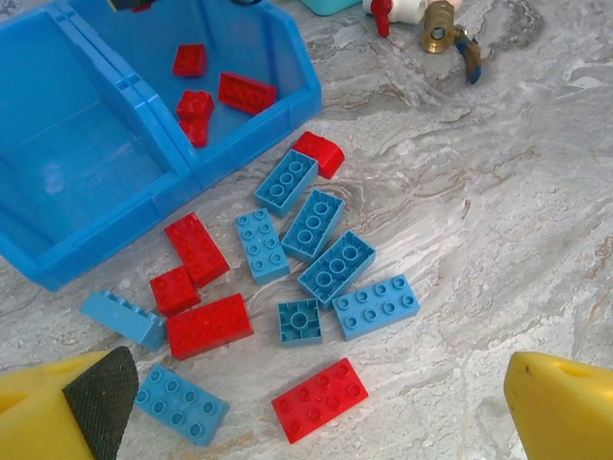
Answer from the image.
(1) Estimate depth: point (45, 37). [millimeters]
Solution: 391
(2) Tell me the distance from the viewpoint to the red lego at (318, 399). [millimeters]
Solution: 270
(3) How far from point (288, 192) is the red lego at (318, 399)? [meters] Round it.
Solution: 0.19
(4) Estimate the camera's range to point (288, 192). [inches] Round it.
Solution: 15
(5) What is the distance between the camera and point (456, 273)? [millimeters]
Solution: 328
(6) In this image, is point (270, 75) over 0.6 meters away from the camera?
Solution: No
